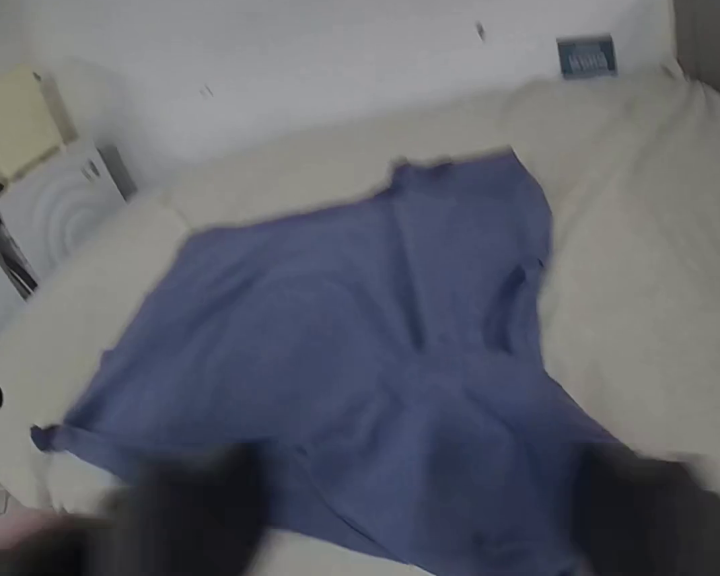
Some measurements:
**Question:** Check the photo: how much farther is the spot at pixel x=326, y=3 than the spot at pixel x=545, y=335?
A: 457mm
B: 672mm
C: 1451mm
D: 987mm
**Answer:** B

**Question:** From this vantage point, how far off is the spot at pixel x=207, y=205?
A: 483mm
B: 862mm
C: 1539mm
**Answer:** B

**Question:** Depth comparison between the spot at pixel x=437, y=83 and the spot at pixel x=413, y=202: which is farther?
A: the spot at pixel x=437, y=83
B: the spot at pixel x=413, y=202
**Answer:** A

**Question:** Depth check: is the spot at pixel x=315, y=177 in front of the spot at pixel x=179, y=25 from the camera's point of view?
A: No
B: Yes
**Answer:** B

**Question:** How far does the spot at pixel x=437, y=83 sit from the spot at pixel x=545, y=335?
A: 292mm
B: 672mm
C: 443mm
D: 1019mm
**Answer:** D

